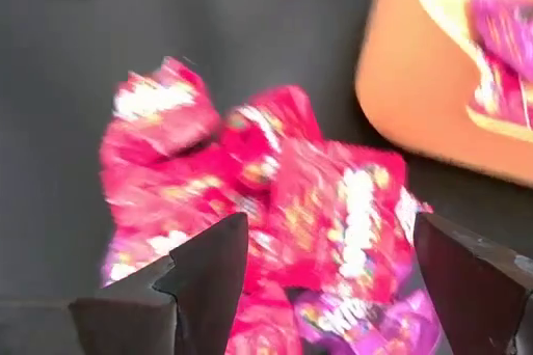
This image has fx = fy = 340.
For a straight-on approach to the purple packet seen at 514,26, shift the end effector 14.8 cm right and 6.9 cm up.
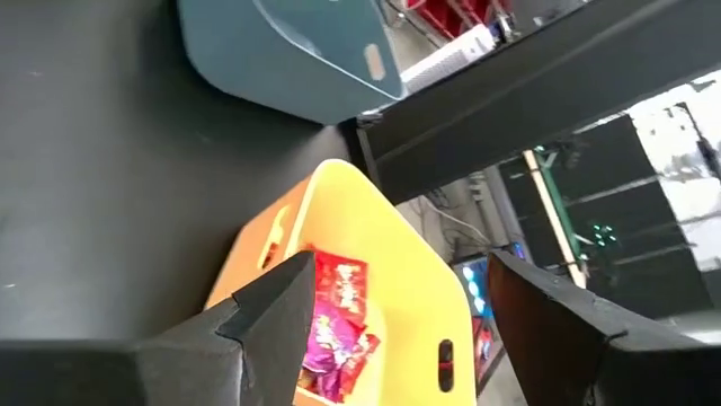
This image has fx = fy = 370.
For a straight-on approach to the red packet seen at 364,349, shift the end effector 1.3 cm left and 24.5 cm down.
